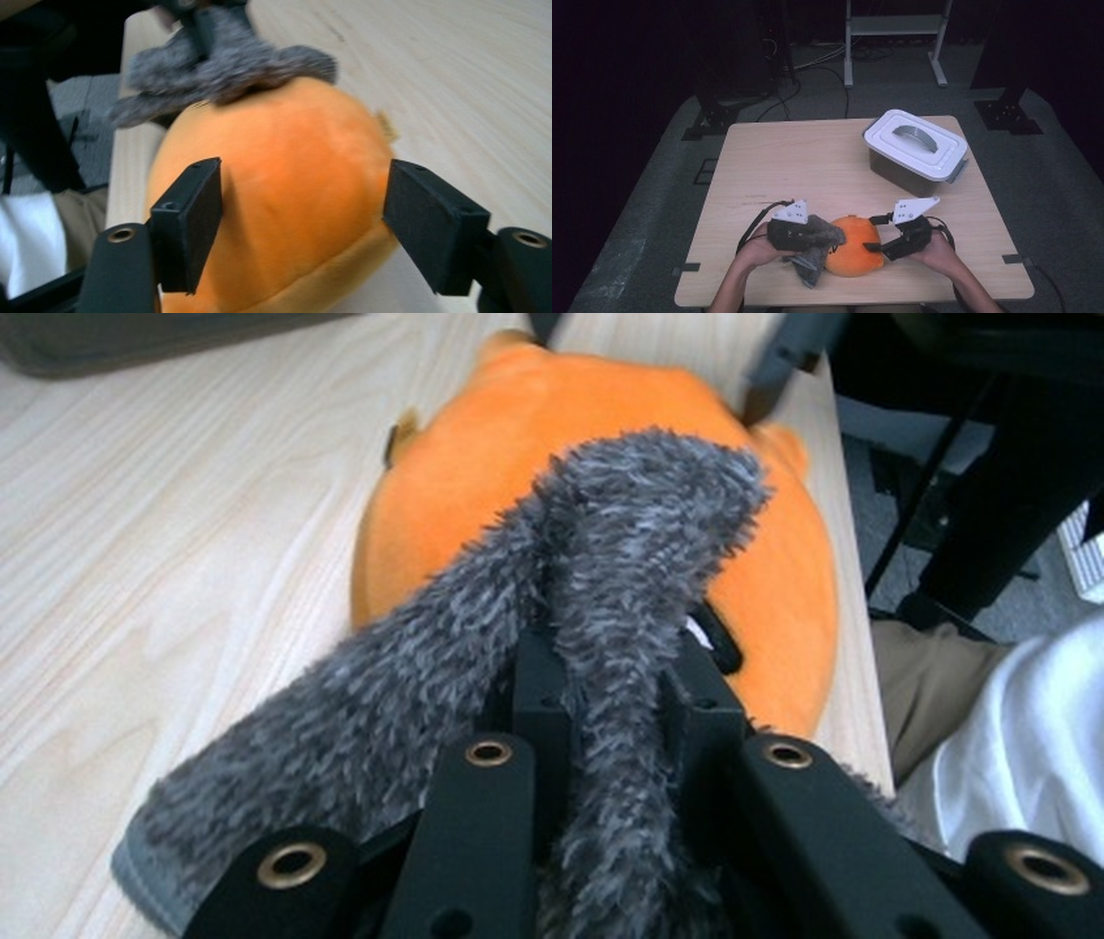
The estimated depth of the plush @ (782, 588) from the camera is 12.5 cm.
In this image, the depth of the cloth @ (613, 549) is roughly 9.7 cm.
The distance of the spot at pixel (339, 355) from the cloth @ (613, 549) is about 25.7 cm.
Between the spot at pixel (339, 734) and the spot at pixel (155, 713), the nearer to the camera turns out to be the spot at pixel (339, 734).
The depth of the spot at pixel (775, 677) is 11.7 cm.
The spot at pixel (339, 355) is at a depth of 28.8 cm.
Of the pair the spot at pixel (289, 582) and the spot at pixel (662, 574), the one farther out is the spot at pixel (289, 582).
